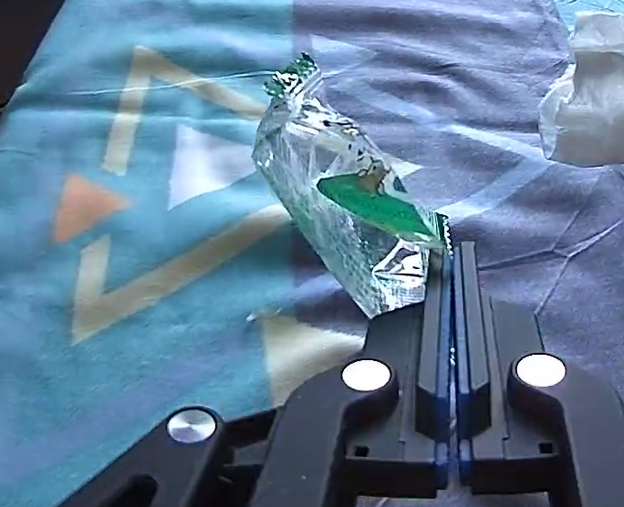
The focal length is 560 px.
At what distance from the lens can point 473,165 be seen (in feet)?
0.755

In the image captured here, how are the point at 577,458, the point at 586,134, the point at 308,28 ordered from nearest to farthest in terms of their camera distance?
the point at 577,458 → the point at 586,134 → the point at 308,28

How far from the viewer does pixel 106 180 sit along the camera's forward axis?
0.696 feet

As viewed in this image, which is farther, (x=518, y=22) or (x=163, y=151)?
(x=518, y=22)

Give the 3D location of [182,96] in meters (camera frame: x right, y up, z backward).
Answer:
(-0.060, 0.066, -0.240)

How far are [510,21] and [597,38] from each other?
0.188m

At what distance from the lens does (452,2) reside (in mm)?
299

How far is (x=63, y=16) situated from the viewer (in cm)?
26.2

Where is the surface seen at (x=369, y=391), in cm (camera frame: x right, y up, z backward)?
(0.8, -2.1, -8.4)

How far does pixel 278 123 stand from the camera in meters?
0.140

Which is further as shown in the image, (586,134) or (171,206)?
(171,206)

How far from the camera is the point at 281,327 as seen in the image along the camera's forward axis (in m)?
0.187

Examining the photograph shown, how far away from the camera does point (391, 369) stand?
8.7cm

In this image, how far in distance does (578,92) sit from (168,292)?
14.5 centimetres

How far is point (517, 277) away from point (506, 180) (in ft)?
0.159

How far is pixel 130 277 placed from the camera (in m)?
0.191

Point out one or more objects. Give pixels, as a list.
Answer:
- wrapper [343,193]

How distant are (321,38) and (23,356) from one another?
203mm
